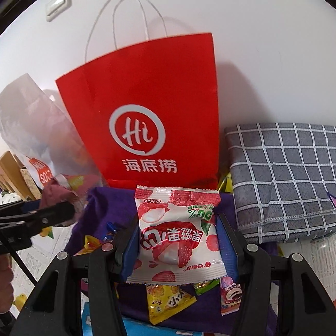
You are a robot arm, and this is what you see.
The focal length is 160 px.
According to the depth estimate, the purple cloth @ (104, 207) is 12 in from the camera.
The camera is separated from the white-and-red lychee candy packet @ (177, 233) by 4 in.
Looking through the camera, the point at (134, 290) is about 7 in away.
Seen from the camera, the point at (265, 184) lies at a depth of 9 in.
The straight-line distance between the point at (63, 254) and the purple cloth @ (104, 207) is 10 in.
